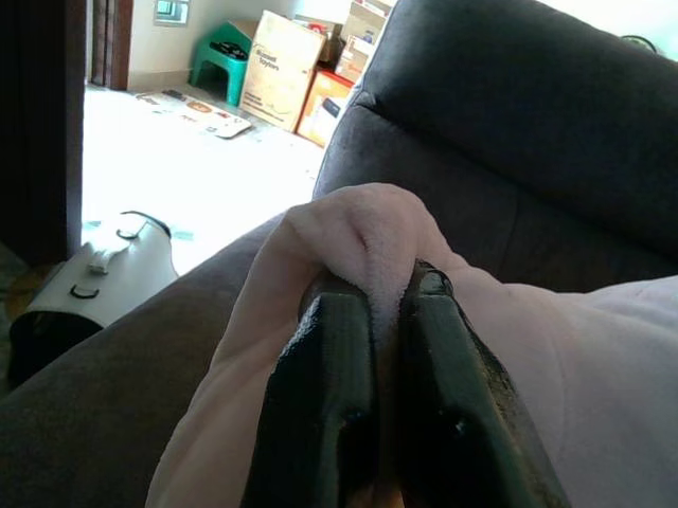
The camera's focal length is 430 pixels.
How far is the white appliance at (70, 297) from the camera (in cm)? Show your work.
True span ≈ 39.3 cm
Opposite edges: (9, 339), (169, 230)
Span in pixels = √((169 − 9)² + (339 − 230)²) = 194 px
Depth = focal length × true span ÷ span in pixels = 430 × 39.3 ÷ 194 = 87.1 cm
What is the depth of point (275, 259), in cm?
10.4
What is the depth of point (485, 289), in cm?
11.7
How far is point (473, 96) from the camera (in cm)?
53.9
